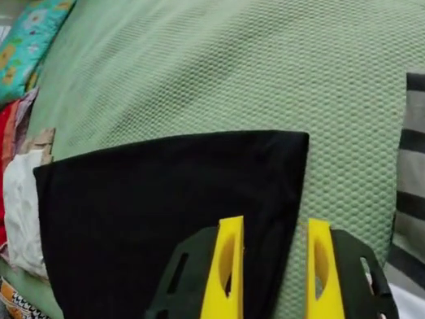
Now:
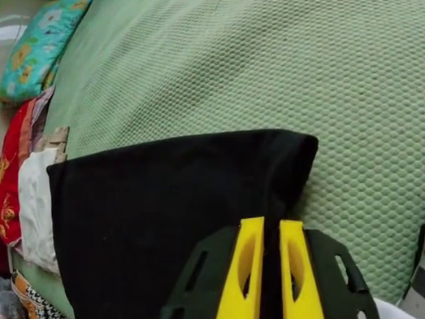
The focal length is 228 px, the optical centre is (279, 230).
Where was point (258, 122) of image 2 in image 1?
[246, 123]
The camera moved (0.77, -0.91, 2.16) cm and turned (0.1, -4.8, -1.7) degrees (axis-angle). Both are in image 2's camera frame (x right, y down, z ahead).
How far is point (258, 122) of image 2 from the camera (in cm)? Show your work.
Same point in image 1: (246, 123)
Lens distortion: too large to triangulate
Depth by eye ≈ 19.9 cm
